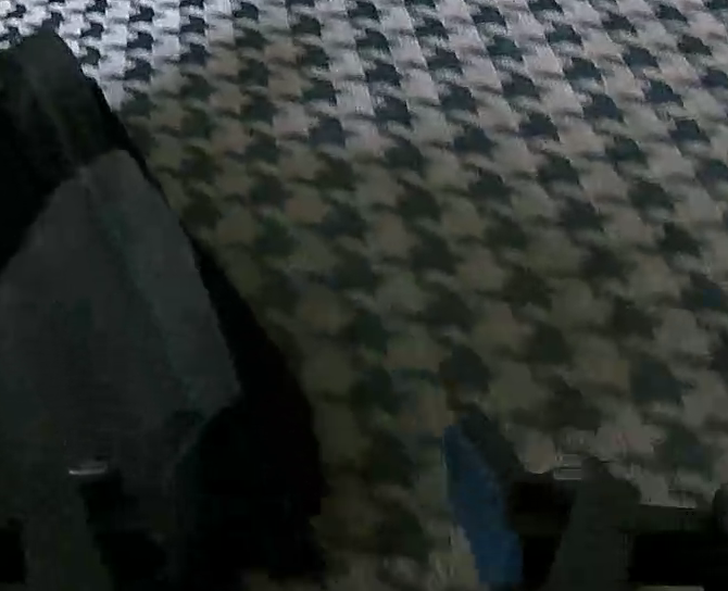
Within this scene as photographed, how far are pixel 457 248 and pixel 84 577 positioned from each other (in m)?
0.194

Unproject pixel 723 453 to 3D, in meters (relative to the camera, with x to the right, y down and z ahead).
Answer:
(0.092, 0.041, 0.191)

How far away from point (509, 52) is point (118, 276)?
17.8 cm

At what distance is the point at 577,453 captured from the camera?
0.200 metres

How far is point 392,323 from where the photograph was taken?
0.237 m

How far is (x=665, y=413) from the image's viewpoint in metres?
0.202

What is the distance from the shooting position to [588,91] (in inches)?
11.26

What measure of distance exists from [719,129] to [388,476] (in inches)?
6.59

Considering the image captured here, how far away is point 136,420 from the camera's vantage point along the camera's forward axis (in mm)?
179

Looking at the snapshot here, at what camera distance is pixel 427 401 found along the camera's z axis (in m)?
0.218

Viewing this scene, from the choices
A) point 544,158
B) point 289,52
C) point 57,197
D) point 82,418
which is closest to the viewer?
point 82,418

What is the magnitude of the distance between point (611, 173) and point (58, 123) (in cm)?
18.7

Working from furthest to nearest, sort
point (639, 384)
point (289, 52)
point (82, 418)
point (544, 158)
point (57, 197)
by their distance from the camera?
point (289, 52), point (544, 158), point (57, 197), point (639, 384), point (82, 418)

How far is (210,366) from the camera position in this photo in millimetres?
178

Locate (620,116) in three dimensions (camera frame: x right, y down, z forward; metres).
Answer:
(0.092, -0.063, 0.276)

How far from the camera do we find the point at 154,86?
12.72 inches

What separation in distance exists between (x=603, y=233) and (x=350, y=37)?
14.0cm

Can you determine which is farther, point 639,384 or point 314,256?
point 314,256

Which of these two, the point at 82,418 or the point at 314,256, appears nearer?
the point at 82,418

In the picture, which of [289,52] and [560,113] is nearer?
[560,113]

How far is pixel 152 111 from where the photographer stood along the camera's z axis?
0.313 metres

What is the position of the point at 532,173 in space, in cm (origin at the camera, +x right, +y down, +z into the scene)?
(5.7, -4.0, 26.6)

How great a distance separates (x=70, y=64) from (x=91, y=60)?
0.078 meters
